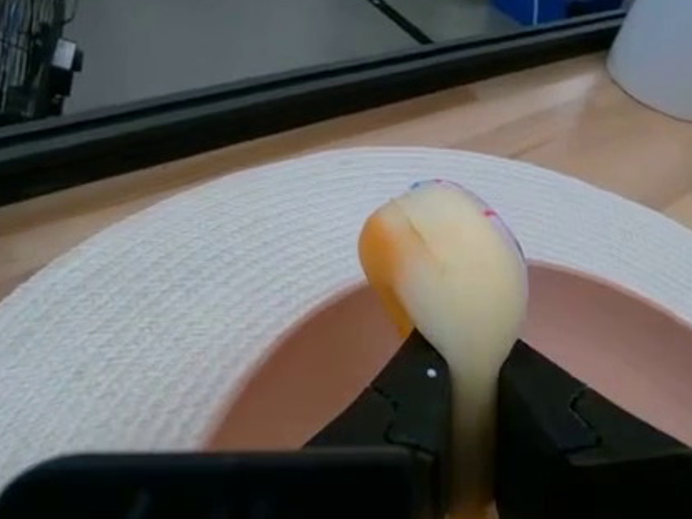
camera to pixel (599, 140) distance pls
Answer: Looks like 306 millimetres.
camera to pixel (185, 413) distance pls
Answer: Looks like 170 millimetres.
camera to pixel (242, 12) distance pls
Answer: Looks like 1953 millimetres.
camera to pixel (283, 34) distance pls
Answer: Looks like 1894 millimetres.
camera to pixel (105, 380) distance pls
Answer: Looks like 175 millimetres.
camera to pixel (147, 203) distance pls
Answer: Looks like 230 millimetres.
